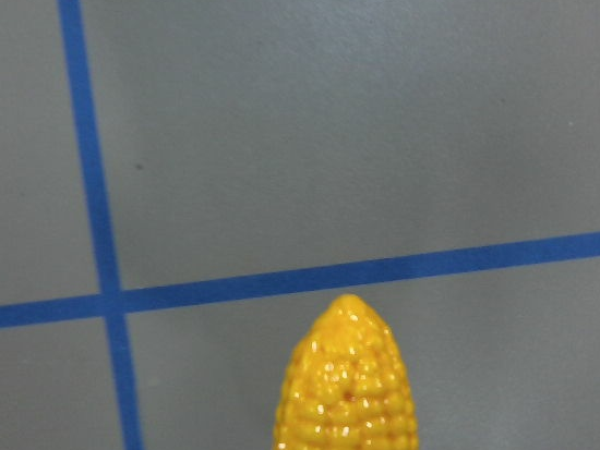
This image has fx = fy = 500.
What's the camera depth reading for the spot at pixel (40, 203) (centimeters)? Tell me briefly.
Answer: 22.2 centimetres, roughly.
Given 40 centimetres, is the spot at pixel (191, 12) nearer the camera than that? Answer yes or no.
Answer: Yes.
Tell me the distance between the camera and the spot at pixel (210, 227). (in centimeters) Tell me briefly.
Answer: Maybe 21.7 centimetres.
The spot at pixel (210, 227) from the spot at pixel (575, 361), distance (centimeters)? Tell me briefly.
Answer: About 16.4 centimetres.
